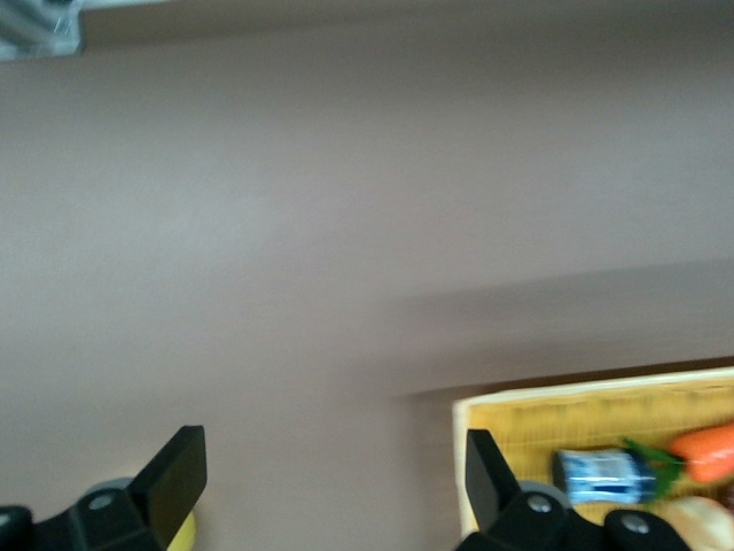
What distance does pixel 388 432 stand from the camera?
44.3 centimetres

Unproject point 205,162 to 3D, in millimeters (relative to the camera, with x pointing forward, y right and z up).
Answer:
(434, -161, 113)

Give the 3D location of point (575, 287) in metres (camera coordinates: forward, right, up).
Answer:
(0.432, 0.201, -0.010)

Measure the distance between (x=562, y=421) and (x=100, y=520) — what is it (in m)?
0.426

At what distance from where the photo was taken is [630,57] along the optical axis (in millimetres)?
422

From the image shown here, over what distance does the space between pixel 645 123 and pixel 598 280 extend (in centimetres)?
15.8

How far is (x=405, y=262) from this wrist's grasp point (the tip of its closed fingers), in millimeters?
284

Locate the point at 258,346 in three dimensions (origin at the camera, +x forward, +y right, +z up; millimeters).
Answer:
(442, -111, -68)

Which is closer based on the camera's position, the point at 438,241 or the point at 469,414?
the point at 469,414

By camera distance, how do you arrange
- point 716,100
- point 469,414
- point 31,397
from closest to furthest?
point 469,414 < point 716,100 < point 31,397

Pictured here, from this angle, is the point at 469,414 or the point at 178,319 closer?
the point at 469,414

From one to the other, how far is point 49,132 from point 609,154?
1.803 feet

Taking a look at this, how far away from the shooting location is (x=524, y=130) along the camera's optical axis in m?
0.427

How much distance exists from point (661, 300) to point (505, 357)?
162mm

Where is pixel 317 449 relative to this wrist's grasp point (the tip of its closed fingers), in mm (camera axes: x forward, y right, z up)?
(281, -42, -113)

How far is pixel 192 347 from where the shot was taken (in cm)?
44.3

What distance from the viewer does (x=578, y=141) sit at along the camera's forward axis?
426 millimetres

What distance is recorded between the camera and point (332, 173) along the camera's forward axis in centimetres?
43.2

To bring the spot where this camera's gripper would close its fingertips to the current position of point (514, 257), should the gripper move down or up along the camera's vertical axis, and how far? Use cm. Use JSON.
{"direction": "up", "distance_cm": 7.9}

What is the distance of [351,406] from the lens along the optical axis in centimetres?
44.2

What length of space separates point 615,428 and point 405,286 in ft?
0.818

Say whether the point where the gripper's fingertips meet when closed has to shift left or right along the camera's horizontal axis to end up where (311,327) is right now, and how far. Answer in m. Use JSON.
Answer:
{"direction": "left", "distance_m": 0.047}

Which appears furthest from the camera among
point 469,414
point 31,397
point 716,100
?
point 31,397

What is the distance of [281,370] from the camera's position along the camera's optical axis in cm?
44.2

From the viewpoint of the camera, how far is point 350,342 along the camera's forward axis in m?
0.439

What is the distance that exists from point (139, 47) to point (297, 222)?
230 mm
